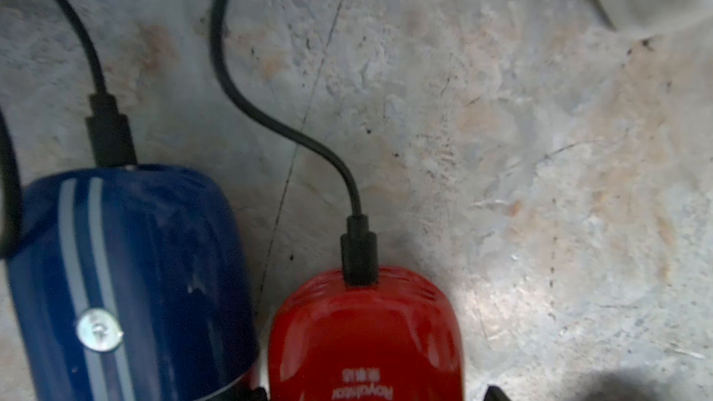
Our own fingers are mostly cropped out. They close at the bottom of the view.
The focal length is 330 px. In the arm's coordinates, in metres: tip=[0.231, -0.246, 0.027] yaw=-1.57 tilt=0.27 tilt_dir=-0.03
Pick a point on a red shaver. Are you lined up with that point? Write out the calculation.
Red shaver: pixel (364, 370)
Where the gripper would land: (377, 397)
Error right in the image ~ -0.003 m
Error up in the image ~ 0.018 m
Image right, in the arm's axes = (cos(yaw), sin(yaw)) = (cos(-1.57), sin(-1.57)) = (0.001, -1.000)
Image up, in the arm's axes = (-sin(yaw), cos(yaw)) = (1.000, 0.001)
Move = error right * image right + error up * image up = -0.003 * (0.001, -1.000) + 0.018 * (1.000, 0.001) = (0.018, 0.003) m
Target = tip + move = (0.231, -0.246) + (0.018, 0.003) = (0.249, -0.243) m
Distance to move = sqrt(0.018**2 + 0.003**2) = 0.018 m
Lined up (within 0.02 m)? 0.018 < 0.02, so yes
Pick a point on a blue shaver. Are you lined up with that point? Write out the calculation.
Blue shaver: pixel (119, 300)
Where the gripper would land: (377, 397)
Error right in the image ~ -0.060 m
Error up in the image ~ 0.034 m
Image right, in the arm's axes = (cos(yaw), sin(yaw)) = (cos(-1.57), sin(-1.57)) = (0.001, -1.000)
Image up, in the arm's axes = (-sin(yaw), cos(yaw)) = (1.000, 0.001)
Move = error right * image right + error up * image up = -0.060 * (0.001, -1.000) + 0.034 * (1.000, 0.001) = (0.034, 0.060) m
Target = tip + move = (0.231, -0.246) + (0.034, 0.060) = (0.265, -0.186) m
Distance to move = sqrt(0.034**2 + 0.060**2) = 0.069 m
Lined up (within 0.02 m)? 0.069 >= 0.02, so no
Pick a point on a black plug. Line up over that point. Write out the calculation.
Black plug: pixel (359, 249)
Where the gripper would land: (377, 397)
Error right in the image ~ -0.005 m
Error up in the image ~ 0.041 m
Image right, in the arm's axes = (cos(yaw), sin(yaw)) = (cos(-1.57), sin(-1.57)) = (0.001, -1.000)
Image up, in the arm's axes = (-sin(yaw), cos(yaw)) = (1.000, 0.001)
Move = error right * image right + error up * image up = -0.005 * (0.001, -1.000) + 0.041 * (1.000, 0.001) = (0.041, 0.005) m
Target = tip + move = (0.231, -0.246) + (0.041, 0.005) = (0.272, -0.241) m
Distance to move = sqrt(0.041**2 + 0.005**2) = 0.041 m
Lined up before the move (within 0.02 m)? 0.041 >= 0.02, so no
